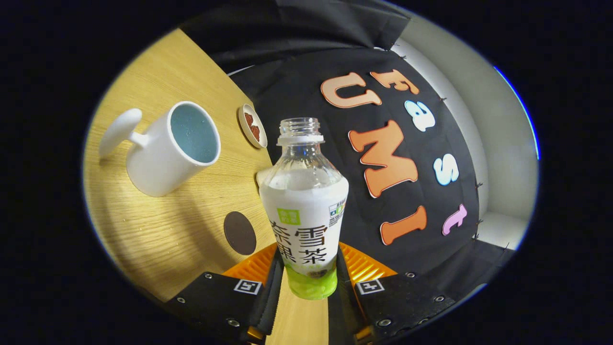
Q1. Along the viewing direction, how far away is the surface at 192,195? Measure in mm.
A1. 200 millimetres

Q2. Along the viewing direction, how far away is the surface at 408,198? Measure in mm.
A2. 645 millimetres

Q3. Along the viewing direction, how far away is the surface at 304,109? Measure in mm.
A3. 715 millimetres

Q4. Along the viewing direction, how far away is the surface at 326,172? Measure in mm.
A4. 91 millimetres

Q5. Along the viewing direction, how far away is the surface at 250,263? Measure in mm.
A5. 100 millimetres

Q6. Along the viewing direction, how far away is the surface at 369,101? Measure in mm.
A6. 706 millimetres

